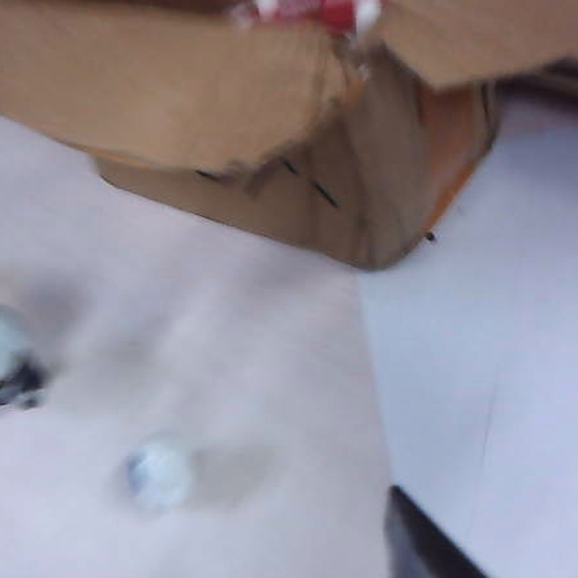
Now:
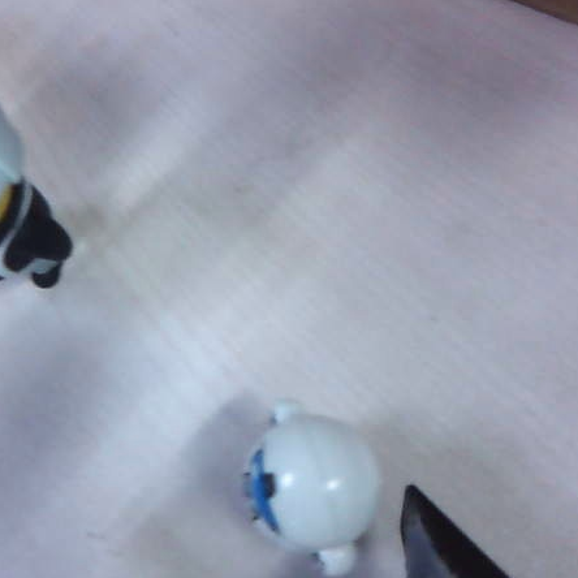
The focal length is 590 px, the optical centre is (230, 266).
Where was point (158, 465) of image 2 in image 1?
[96, 485]
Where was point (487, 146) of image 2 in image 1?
[252, 311]
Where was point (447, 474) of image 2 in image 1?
[234, 466]
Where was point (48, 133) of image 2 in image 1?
[30, 324]
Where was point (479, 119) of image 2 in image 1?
[248, 299]
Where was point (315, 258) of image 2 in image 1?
[173, 373]
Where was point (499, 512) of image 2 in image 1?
[257, 478]
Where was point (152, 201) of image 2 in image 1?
[89, 353]
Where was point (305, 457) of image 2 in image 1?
[155, 445]
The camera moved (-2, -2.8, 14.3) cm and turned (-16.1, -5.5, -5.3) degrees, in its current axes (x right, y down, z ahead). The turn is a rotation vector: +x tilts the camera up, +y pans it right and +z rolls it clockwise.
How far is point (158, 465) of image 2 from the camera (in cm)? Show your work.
Same point in image 1: (96, 485)
Lens distortion: small
Without the rotation = (96, 485) rotated by (16.1, 5.5, 5.3) degrees = (150, 298)
Shift in y = 298 − 465 = -167 px
Pixels from centre = 298 − 266 = 32 px
Depth = (focal length × move down − pixels from centre × move ahead) ÷ shift = (590 × (-2.8) − 32 × 14.3) ÷ (-167) = (-1652 − 457.6) ÷ (-167) = -2109.6 ÷ (-167) = 12.6 cm
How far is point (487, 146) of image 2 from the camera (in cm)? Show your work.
Same point in image 1: (252, 311)
Lens distortion: small
Without the rotation = (252, 311) rotated by (16.1, 5.5, 5.3) degrees = (314, 148)
Shift in x = 314 − 487 = -173 px
Pixels from centre = 314 − 230 = 84 px
Depth = (focal length × move right − pixels from centre × move ahead) ÷ shift = (590 × (-2) − 84 × 14.3) ÷ (-173) = (-1180 − 1201.2) ÷ (-173) = -2381.2 ÷ (-173) = 13.8 cm
